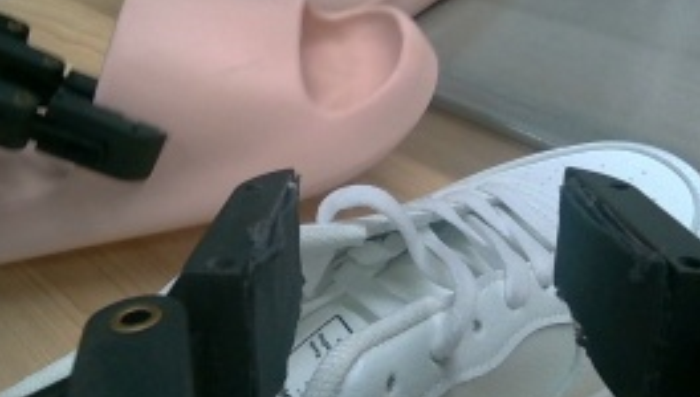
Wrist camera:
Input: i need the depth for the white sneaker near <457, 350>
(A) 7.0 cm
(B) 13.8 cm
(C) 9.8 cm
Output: (B)
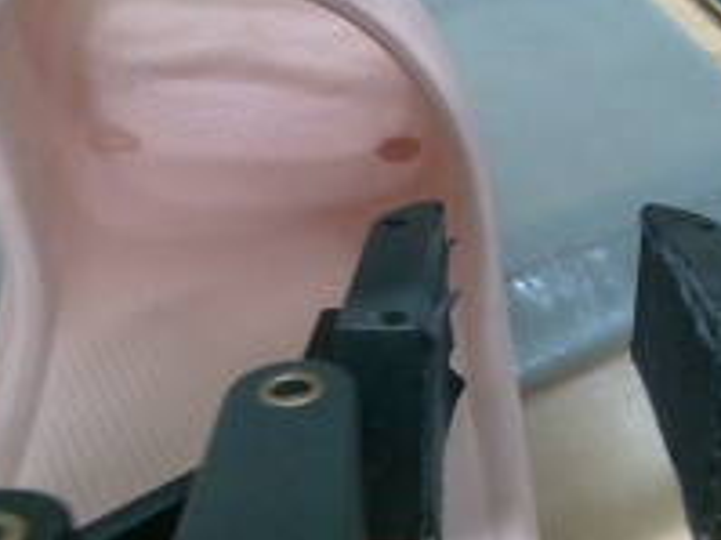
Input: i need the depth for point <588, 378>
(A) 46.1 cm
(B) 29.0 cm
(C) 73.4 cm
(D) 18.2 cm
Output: (D)
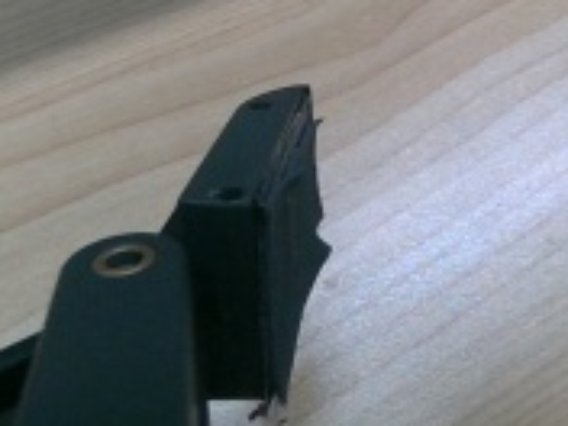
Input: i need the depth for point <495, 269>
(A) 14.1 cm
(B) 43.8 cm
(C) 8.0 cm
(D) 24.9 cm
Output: (A)
